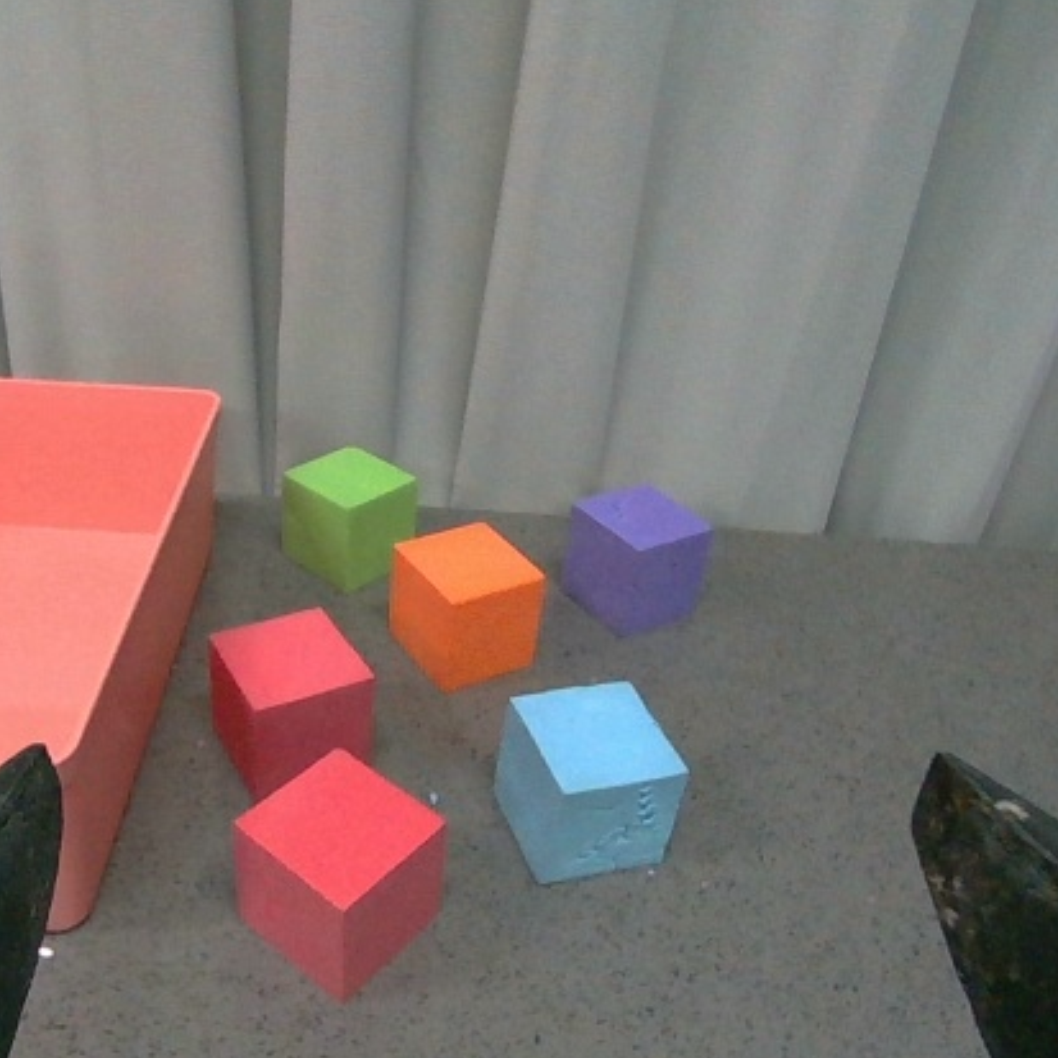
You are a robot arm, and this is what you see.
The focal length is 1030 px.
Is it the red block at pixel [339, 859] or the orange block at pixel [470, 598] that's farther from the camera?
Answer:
The orange block
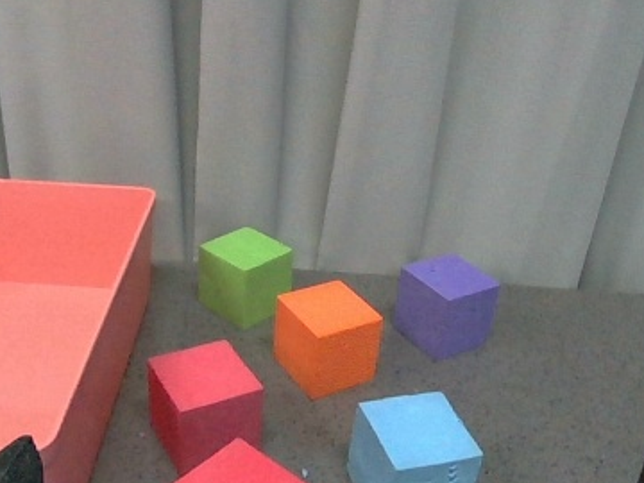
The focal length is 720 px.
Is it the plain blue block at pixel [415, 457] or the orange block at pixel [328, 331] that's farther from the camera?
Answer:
The orange block
